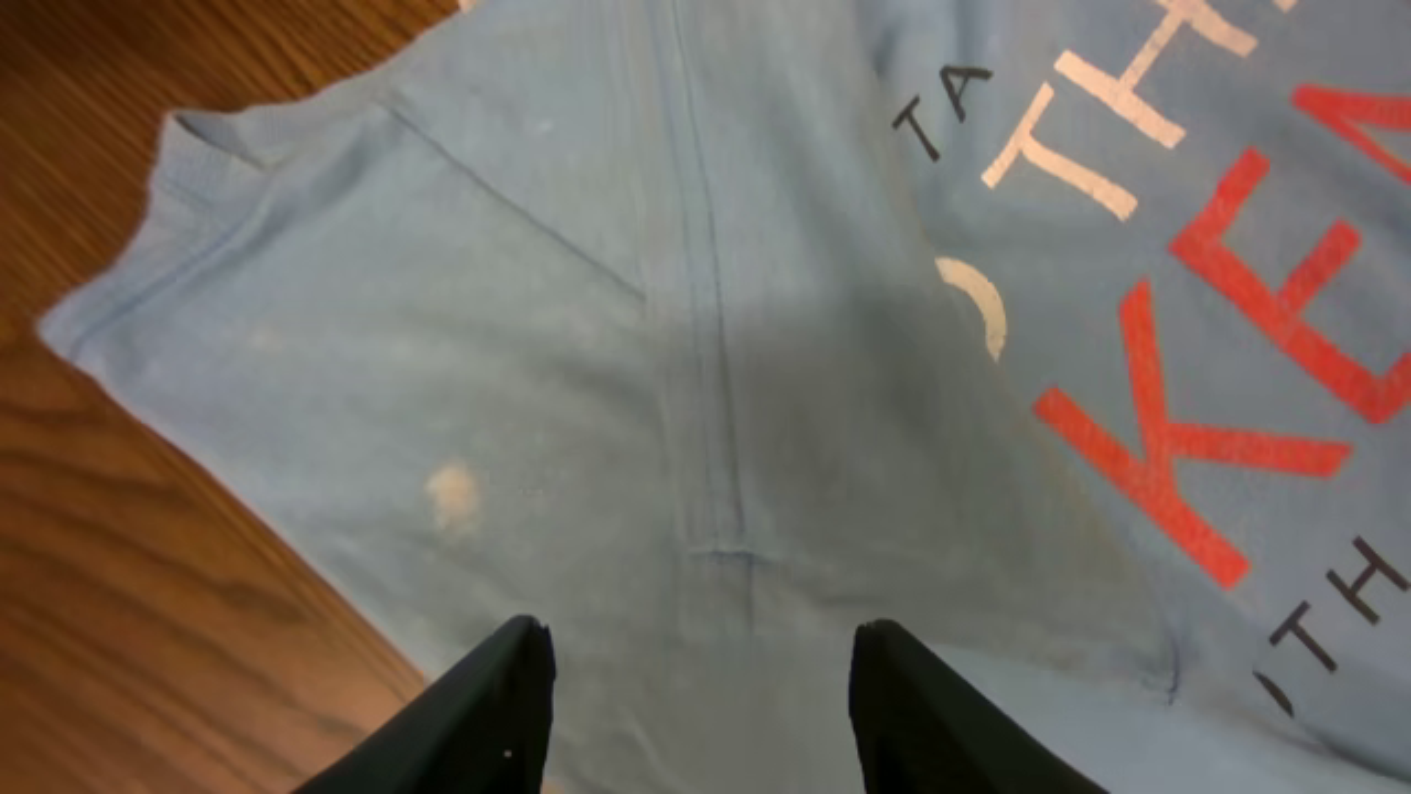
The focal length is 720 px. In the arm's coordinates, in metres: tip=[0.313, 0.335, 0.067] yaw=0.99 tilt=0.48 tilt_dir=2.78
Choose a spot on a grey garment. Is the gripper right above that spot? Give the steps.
Grey garment: at (525, 309)
Going straight down, the gripper lands at: (733, 559)
Gap right in the picture ≈ -0.051 m
Gap up in the picture ≈ 0.059 m
Picture right, in the arm's axes = (cos(yaw), sin(yaw)) = (cos(0.99), sin(0.99)) = (0.549, 0.836)
Picture up, in the arm's axes = (-sin(yaw), cos(yaw)) = (-0.836, 0.549)
Move = gap right × picture right + gap up × picture up = -0.051 × (0.549, 0.836) + 0.059 × (-0.836, 0.549) = (-0.077, -0.010) m
Target = tip + move = (0.313, 0.335) + (-0.077, -0.010) = (0.236, 0.325) m
Length of the move = √((-0.077)² + (-0.010)²) = 0.078 m
Lined up (within 0.02 m)? 0.078 ≥ 0.02, so no
